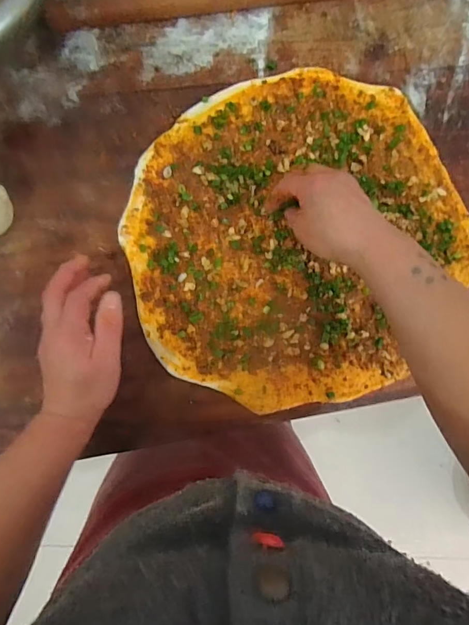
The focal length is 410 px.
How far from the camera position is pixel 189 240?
450 mm

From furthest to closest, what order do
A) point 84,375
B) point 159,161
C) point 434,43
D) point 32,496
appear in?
1. point 434,43
2. point 159,161
3. point 84,375
4. point 32,496

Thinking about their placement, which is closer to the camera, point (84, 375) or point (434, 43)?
point (84, 375)

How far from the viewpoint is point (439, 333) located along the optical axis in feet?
0.973

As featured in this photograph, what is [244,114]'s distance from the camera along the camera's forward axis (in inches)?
18.11

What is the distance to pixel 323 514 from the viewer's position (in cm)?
25.7

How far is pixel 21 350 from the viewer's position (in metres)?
0.430

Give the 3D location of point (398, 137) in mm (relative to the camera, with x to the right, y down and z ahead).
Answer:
(190, -203, 484)

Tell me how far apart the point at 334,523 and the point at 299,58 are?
0.479m

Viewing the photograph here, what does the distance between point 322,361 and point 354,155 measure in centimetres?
23.8

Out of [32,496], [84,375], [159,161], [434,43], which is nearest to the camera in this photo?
[32,496]

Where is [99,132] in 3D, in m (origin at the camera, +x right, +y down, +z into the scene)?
(-0.144, -0.191, 0.443)

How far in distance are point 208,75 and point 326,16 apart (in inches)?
6.11

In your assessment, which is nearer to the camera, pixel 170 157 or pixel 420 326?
pixel 420 326

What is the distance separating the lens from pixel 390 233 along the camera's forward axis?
0.331 metres

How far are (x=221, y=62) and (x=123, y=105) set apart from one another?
0.398 feet

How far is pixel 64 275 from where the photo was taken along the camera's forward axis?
0.374m

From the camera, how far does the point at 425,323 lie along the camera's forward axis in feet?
0.996

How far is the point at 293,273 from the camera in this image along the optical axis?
1.532 ft

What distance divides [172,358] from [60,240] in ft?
0.566

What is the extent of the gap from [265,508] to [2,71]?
487 millimetres

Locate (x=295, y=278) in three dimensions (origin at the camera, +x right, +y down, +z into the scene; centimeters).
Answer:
(6.9, -3.8, 46.7)

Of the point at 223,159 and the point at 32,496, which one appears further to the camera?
the point at 223,159
